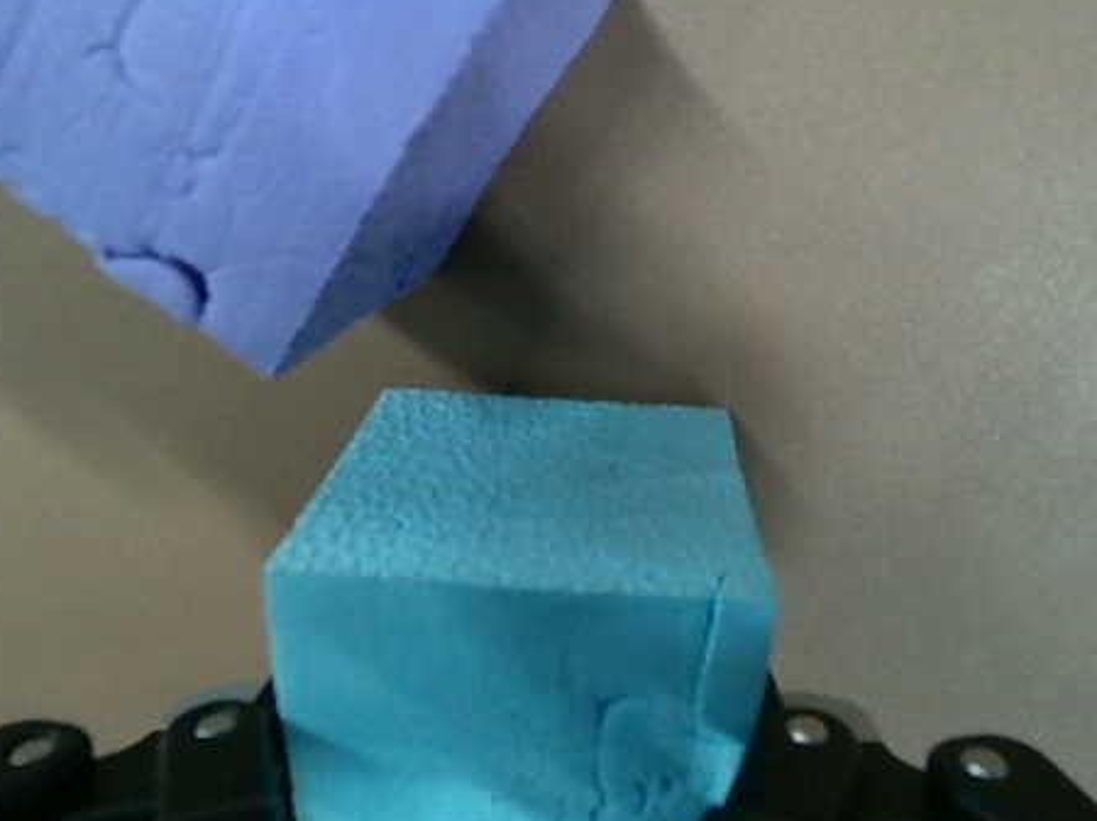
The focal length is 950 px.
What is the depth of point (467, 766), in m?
0.115
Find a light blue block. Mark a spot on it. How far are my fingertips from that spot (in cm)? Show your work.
Where the fingertips would meet: at (537, 671), depth ≈ 16.4 cm
Light blue block: at (521, 590), depth ≈ 10.8 cm
Ahead = object depth - fingertip depth = 10.8 - 16.4 = -5.6 cm
Right of the fingertips ≈ 0.2 cm
Down from the fingertips ≈ -3.1 cm
Distance = √(ahead² + right² + down²) = √((-5.6)² + 0.2² + (-3.1)²) = 6.4 cm
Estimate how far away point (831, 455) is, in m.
0.163
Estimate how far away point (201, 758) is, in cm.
10.6
